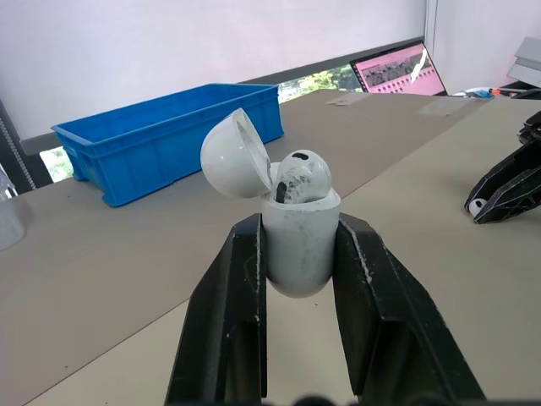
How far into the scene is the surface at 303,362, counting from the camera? about 17.4 cm
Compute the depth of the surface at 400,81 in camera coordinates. about 105.2 cm
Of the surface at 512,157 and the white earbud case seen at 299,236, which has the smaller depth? the white earbud case seen at 299,236
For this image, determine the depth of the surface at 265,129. about 53.7 cm
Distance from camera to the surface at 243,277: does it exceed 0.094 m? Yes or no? no
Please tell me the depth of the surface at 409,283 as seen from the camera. about 6.5 cm
